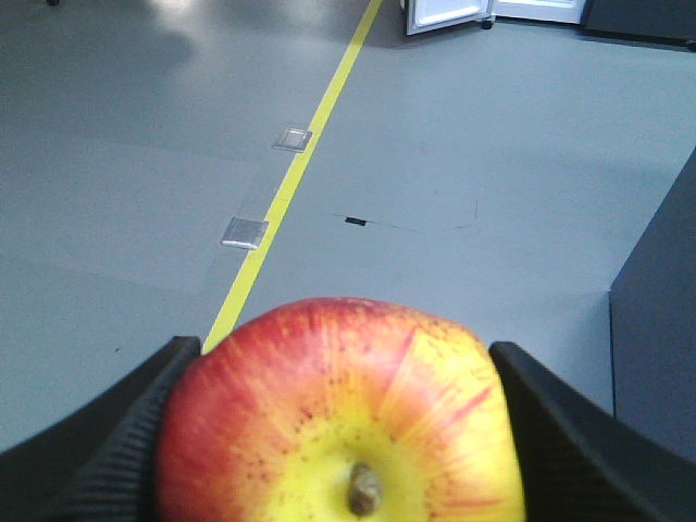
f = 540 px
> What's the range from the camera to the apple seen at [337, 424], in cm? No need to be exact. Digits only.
10
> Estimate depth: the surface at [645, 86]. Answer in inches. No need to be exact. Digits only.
79
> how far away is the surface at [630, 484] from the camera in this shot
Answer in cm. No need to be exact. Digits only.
7
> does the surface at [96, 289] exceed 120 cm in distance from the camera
Yes
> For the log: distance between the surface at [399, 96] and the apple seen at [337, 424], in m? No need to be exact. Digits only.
2.03
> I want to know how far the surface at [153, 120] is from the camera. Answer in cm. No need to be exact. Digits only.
200
